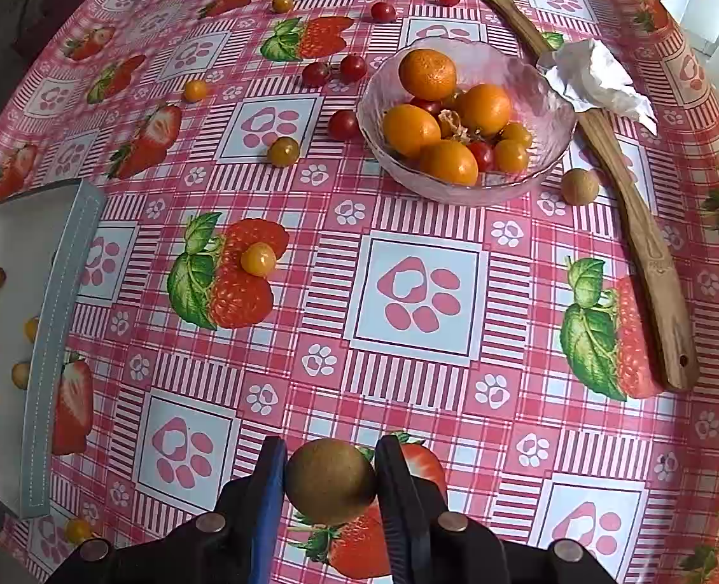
Of the wooden spatula located at (632, 222) and the brown longan located at (329, 481), which sits deeper in the scene?
[A] the brown longan [B] the wooden spatula
B
how much behind pixel (126, 478) is pixel (123, 59)
[A] 36.1 centimeters [B] 16.8 centimeters [C] 3.6 centimeters [D] 7.8 centimeters
B
quick q: the tray located at (46, 362) under 13 centimeters from the cam?
[A] Yes [B] No
B
